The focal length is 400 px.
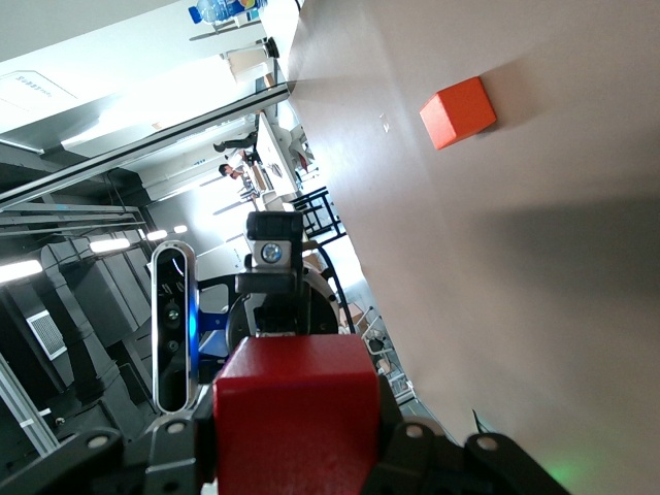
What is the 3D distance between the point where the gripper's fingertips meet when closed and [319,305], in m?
0.112

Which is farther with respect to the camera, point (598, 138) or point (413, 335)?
point (413, 335)

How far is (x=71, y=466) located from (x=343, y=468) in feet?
0.241

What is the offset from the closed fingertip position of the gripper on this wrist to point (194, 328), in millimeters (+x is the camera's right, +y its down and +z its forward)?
(-85, -5, 113)

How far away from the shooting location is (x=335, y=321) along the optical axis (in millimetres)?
278

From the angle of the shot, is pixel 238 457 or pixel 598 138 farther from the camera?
pixel 598 138

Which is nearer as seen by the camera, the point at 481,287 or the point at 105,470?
the point at 105,470

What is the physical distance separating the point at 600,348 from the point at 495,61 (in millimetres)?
297

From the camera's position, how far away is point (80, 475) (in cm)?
9.7

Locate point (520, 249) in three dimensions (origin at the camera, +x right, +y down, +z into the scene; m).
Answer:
(0.213, 0.000, 0.451)

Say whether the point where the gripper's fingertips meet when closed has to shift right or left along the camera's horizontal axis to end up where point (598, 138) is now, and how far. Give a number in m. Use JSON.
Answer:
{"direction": "right", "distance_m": 0.211}

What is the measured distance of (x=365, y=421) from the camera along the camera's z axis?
4.78 inches

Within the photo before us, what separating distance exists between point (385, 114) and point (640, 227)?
434 mm

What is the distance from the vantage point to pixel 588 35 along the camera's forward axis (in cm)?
27.2

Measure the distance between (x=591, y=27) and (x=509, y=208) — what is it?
0.662 ft

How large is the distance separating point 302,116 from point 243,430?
122.6 cm

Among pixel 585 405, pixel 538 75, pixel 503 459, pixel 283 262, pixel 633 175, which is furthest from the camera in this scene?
pixel 585 405

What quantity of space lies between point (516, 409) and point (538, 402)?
96mm

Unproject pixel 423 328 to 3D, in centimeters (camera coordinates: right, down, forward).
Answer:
(22.1, 19.3, 97.3)

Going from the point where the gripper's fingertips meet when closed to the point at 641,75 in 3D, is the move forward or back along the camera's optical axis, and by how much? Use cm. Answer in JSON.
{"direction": "forward", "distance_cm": 8.6}

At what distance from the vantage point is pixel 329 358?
138 mm

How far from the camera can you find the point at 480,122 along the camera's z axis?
0.394m

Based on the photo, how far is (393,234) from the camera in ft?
2.885

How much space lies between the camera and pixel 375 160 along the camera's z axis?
30.96 inches

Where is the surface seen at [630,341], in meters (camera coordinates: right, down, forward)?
(0.265, 0.082, 0.351)

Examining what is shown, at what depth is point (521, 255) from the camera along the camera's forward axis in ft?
1.490

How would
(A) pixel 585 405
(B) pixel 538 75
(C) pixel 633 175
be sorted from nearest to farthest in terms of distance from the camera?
(C) pixel 633 175
(B) pixel 538 75
(A) pixel 585 405
